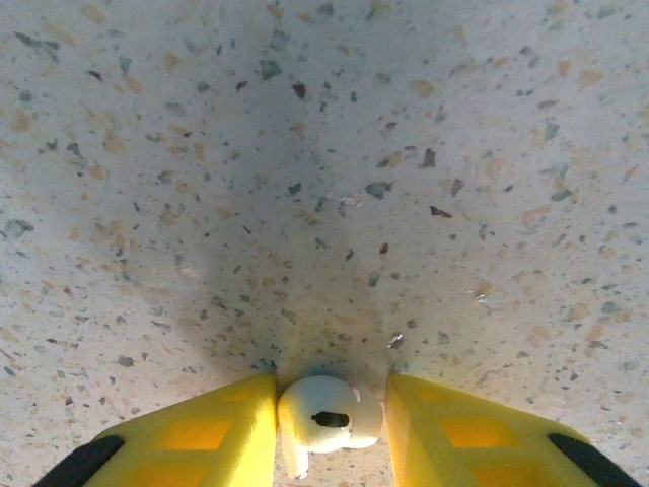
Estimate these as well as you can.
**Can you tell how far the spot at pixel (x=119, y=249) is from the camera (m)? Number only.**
0.079

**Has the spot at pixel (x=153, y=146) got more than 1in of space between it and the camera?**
yes

